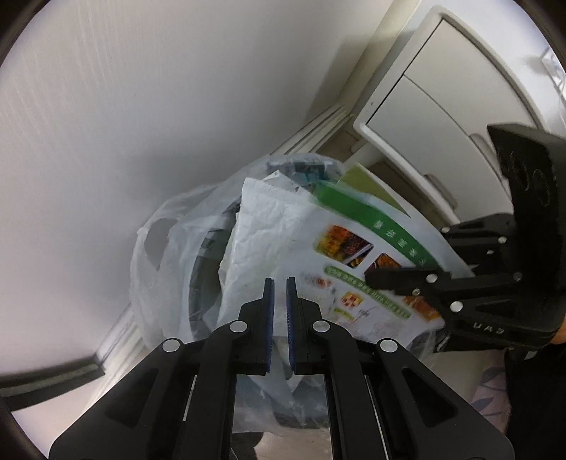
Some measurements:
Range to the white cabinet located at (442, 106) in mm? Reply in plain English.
The image puts the white cabinet located at (442, 106) at a depth of 166mm.
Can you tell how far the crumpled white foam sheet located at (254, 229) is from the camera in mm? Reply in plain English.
From the lens, the crumpled white foam sheet located at (254, 229) is about 121mm away.
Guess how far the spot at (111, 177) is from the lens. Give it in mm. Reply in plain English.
Measured from the camera, the spot at (111, 177) is 116mm away.
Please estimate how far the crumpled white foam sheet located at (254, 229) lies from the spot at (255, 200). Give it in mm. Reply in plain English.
From the crumpled white foam sheet located at (254, 229) to the spot at (255, 200) it is 16mm.
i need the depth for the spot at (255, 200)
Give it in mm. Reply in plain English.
The spot at (255, 200) sits 120mm from the camera.
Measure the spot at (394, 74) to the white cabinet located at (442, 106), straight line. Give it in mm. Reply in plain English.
The spot at (394, 74) and the white cabinet located at (442, 106) are 66mm apart.
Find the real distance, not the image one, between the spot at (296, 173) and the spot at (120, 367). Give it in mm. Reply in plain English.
The 3D distance between the spot at (296, 173) and the spot at (120, 367) comes to 351mm.
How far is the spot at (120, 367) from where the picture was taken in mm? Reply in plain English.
The spot at (120, 367) has a depth from the camera of 199mm.
